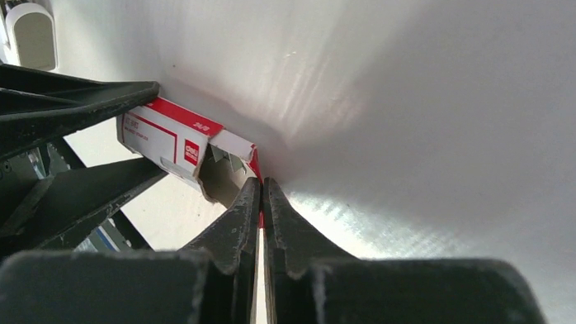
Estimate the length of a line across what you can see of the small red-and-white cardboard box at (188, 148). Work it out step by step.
Real span ≈ 3.1 cm
Endpoints: (174, 173), (207, 118)
Span in the image = √((207 - 174)² + (173 - 118)²) = 64 px
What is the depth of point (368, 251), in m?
0.132
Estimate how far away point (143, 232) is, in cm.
30.9
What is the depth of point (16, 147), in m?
0.135
